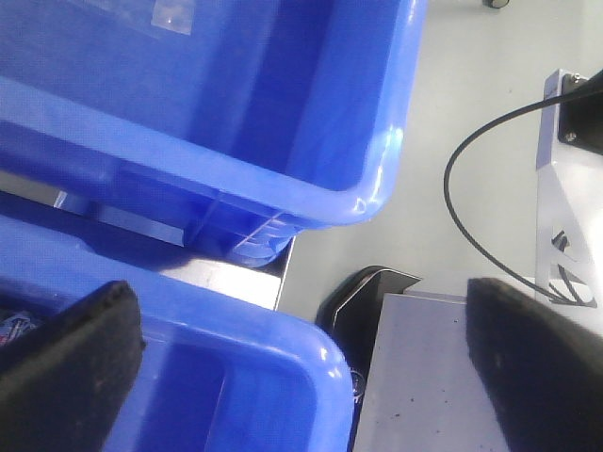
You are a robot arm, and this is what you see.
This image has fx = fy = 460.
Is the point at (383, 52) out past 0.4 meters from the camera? No
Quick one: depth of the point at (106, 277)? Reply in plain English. That's 0.158 meters.
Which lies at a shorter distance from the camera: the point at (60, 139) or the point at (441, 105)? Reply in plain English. The point at (60, 139), I think.
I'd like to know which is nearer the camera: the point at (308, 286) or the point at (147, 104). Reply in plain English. Closer: the point at (147, 104)
